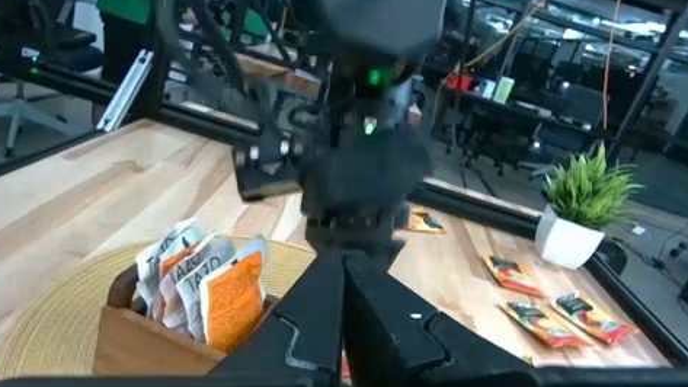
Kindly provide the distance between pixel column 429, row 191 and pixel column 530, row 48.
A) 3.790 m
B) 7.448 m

A

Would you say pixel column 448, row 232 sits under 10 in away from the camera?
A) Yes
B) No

B

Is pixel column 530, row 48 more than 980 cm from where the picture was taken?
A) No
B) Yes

A

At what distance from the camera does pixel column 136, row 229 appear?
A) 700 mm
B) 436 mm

B

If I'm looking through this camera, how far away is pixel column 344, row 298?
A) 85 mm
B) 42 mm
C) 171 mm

A

